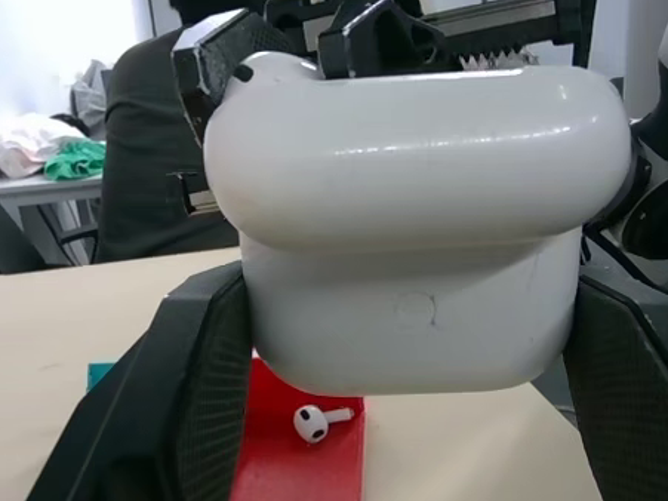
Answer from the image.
The distance between the camera and the white case @ <412, 243> comes out to eight centimetres.
Between the surface at <222, 25> and the surface at <532, 205>, the more distant from the lens is the surface at <222, 25>.
The picture puts the surface at <162, 356> at a depth of seven centimetres.
